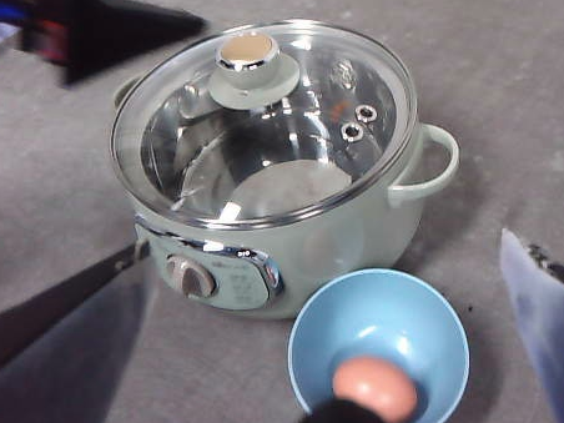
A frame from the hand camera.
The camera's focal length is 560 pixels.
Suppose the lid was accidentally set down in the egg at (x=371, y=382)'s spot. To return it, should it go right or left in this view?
left

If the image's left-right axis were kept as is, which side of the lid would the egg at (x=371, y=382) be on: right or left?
right

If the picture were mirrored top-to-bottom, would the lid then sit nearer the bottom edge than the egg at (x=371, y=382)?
yes

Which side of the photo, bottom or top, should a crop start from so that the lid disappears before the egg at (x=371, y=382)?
top

